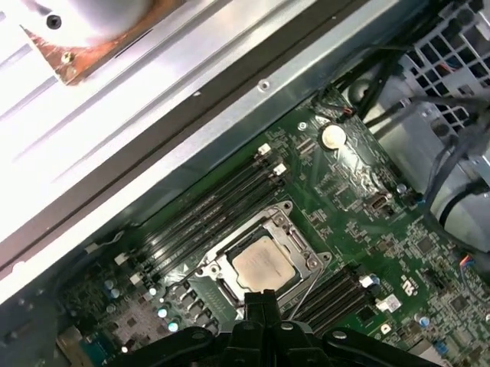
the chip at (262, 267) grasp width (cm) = 4.4
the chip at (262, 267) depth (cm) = 25.3
